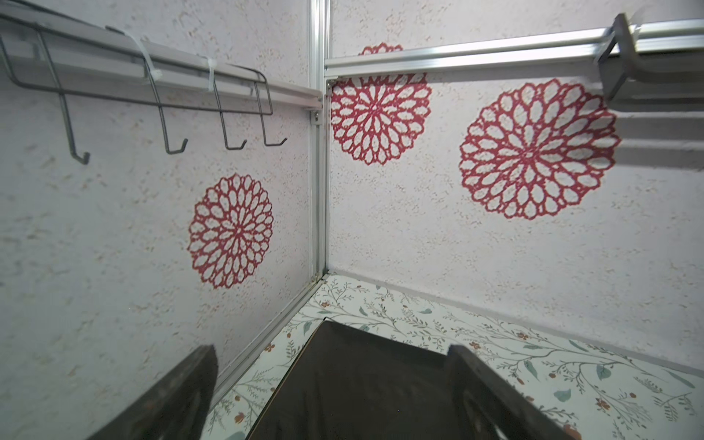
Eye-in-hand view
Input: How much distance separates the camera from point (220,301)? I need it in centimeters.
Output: 38.0
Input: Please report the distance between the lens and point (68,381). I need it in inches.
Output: 9.1
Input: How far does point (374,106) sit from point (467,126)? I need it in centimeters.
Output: 17.8
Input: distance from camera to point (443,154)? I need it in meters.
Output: 0.465
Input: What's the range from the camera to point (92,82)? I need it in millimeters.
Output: 201
